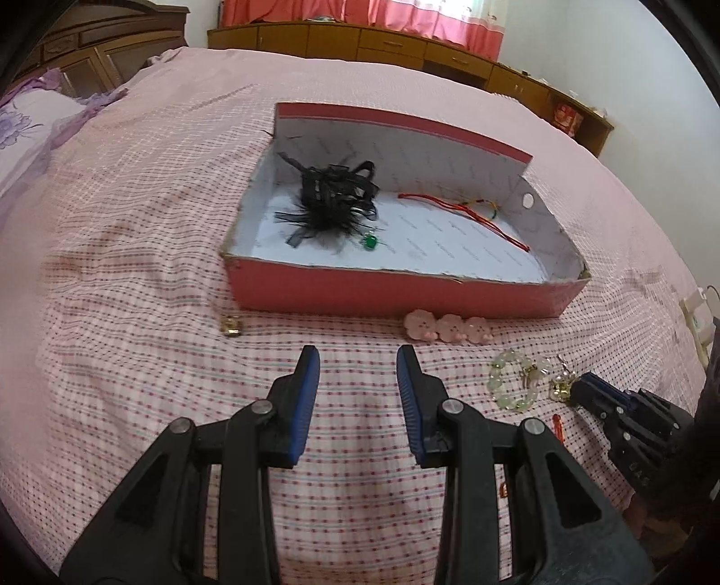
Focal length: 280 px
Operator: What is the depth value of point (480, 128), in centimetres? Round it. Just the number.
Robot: 50
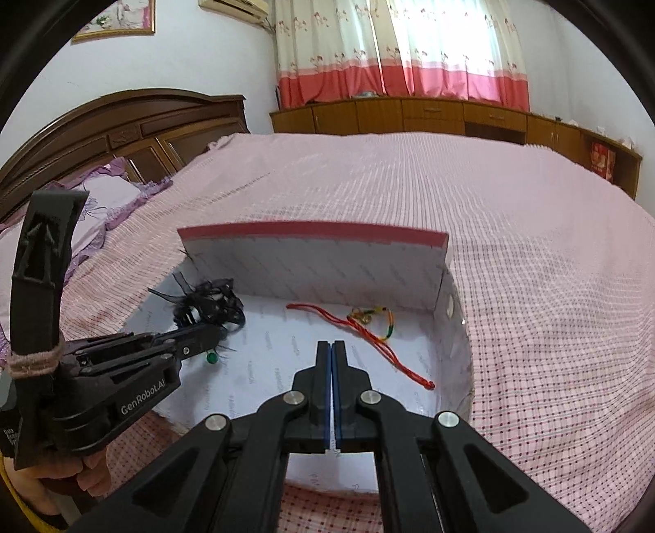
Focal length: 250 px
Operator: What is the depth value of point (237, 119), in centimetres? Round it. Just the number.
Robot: 135
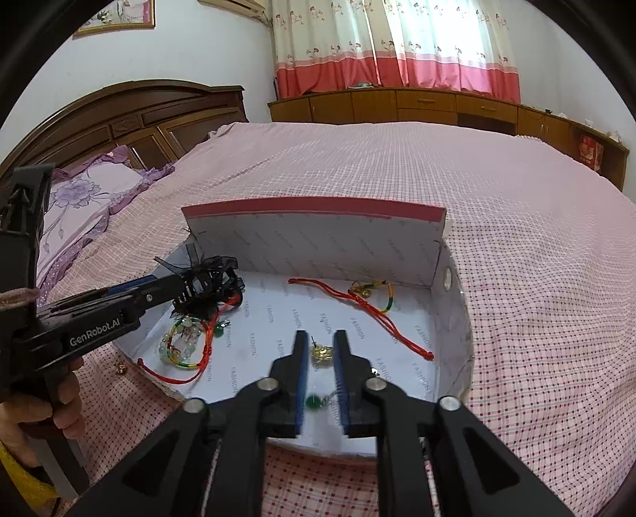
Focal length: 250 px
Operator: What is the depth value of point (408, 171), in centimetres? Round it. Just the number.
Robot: 42
